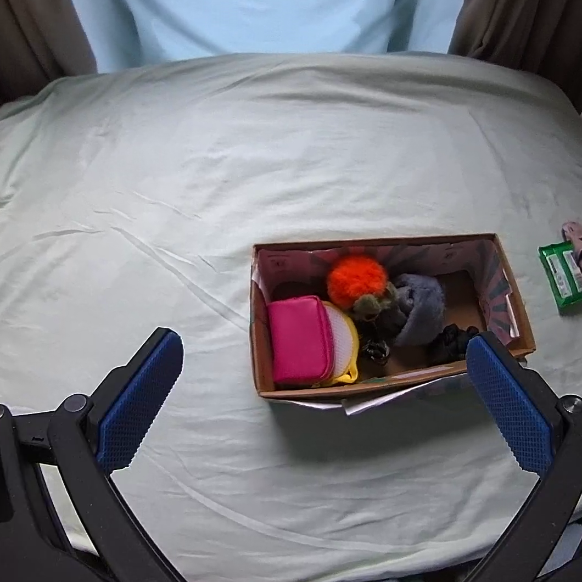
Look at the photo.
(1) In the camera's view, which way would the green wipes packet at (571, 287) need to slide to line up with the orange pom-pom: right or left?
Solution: left
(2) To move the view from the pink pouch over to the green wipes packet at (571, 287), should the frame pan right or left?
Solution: right
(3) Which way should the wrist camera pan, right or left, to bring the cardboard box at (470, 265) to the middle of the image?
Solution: right
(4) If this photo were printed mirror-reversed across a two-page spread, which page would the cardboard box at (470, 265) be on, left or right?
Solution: left
